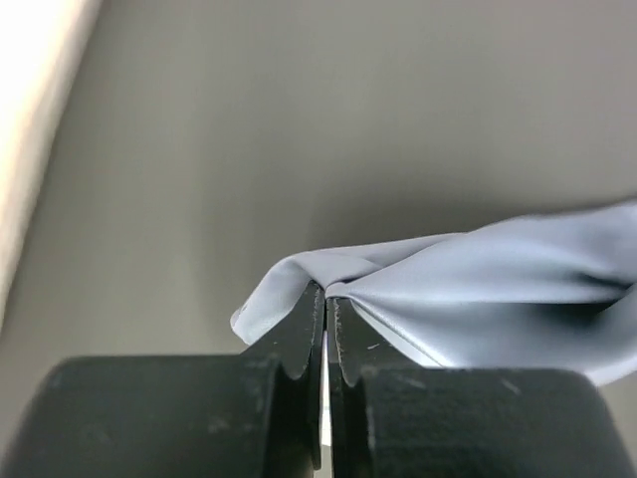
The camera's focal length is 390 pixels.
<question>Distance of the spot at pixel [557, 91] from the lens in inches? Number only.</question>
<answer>14.6</answer>
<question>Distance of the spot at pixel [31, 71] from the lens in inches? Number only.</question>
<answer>9.2</answer>
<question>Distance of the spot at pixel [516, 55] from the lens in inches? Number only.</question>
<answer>14.2</answer>
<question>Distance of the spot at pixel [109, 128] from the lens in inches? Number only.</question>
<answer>11.7</answer>
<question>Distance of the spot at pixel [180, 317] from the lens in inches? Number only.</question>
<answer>12.3</answer>
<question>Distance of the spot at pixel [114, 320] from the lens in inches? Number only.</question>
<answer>11.9</answer>
